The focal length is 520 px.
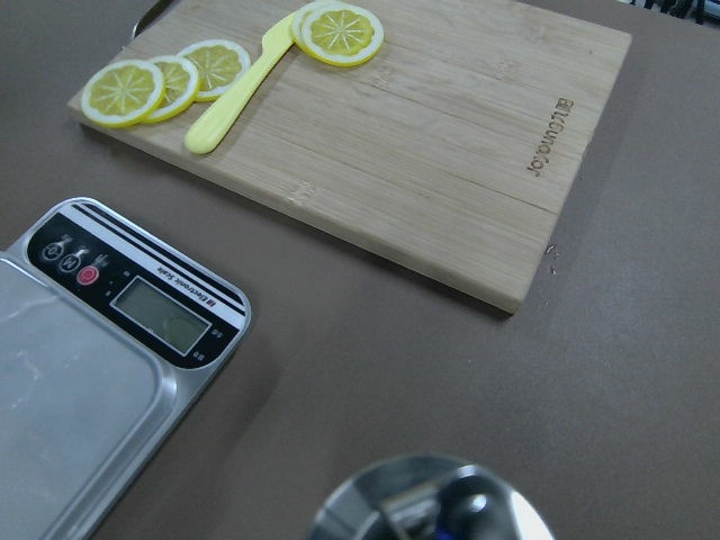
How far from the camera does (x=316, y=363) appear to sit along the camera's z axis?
282 mm

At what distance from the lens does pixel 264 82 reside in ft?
1.177

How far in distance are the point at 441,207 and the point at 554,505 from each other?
0.167 metres

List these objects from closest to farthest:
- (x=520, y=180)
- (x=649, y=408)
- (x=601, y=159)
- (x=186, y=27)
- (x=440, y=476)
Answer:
(x=440, y=476) < (x=649, y=408) < (x=520, y=180) < (x=601, y=159) < (x=186, y=27)

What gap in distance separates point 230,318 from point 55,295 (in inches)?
3.48

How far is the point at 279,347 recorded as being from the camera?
0.286 m

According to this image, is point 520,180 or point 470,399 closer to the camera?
point 470,399

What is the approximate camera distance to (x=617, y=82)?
372 millimetres

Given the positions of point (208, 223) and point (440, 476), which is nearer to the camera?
point (440, 476)

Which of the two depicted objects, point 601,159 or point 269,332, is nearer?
point 269,332

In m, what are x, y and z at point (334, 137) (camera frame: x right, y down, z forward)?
(-0.017, -0.084, 0.335)

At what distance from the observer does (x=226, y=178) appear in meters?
0.327

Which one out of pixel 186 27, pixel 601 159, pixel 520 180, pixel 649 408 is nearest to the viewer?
pixel 649 408

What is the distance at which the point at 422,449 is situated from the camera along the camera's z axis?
25.9 centimetres

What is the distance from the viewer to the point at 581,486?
250mm

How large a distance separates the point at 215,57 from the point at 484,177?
0.678ft

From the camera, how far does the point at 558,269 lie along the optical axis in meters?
0.304

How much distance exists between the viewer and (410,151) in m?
0.328

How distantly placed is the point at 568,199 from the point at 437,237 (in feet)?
0.312

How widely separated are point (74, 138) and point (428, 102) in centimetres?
24.6

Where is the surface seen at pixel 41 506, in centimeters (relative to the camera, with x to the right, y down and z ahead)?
(-13.4, 10.0, 21.7)

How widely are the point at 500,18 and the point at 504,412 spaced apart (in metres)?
0.286

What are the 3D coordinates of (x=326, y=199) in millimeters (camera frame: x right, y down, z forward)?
(-21, -41, 313)
